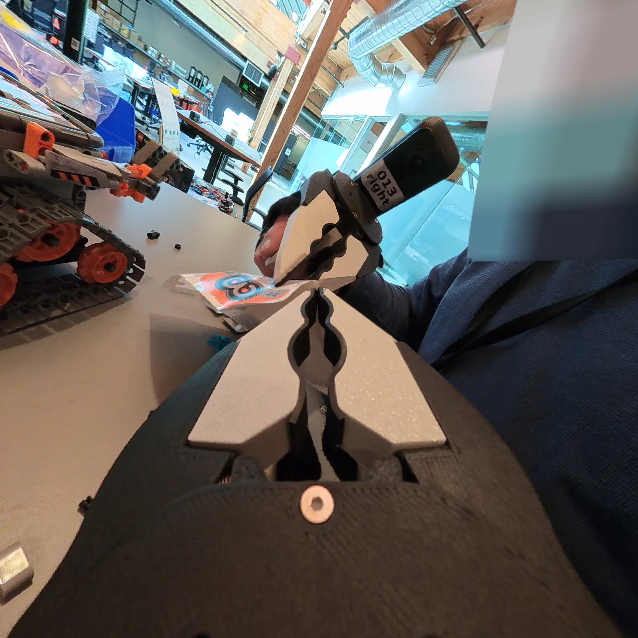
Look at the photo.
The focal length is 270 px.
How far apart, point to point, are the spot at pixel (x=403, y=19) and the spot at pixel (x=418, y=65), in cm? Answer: 132.0 cm
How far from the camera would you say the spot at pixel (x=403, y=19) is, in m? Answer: 2.307 m
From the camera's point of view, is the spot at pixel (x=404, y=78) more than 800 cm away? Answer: no
